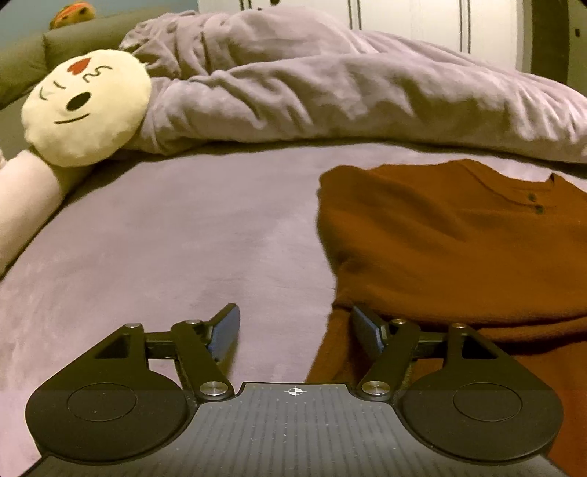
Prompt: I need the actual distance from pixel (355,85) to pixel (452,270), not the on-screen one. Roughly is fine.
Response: 30 cm

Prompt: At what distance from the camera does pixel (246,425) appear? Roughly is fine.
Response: 5 cm

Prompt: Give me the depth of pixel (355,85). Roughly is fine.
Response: 34 cm

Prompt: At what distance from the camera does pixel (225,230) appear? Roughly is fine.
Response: 26 cm

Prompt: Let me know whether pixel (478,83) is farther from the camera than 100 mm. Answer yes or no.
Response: Yes

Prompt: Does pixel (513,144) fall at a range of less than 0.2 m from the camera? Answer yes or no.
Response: No

